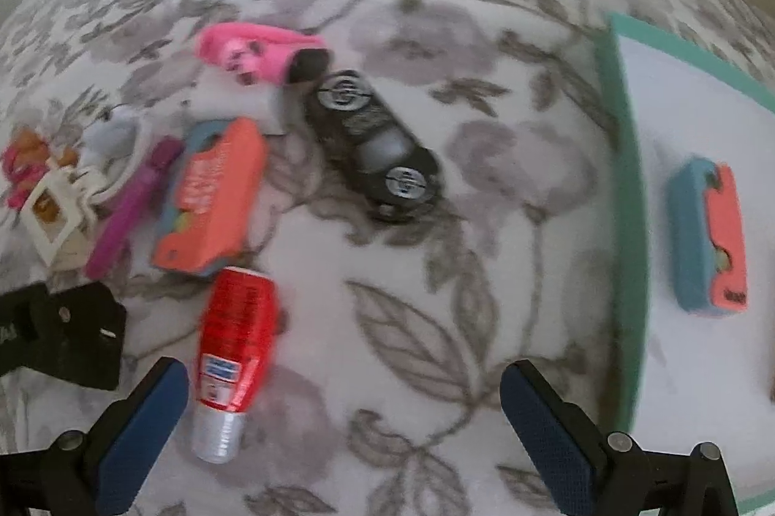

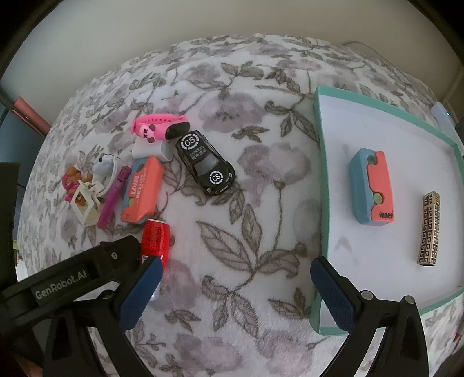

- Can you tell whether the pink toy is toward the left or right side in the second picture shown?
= left
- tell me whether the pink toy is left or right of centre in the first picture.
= left
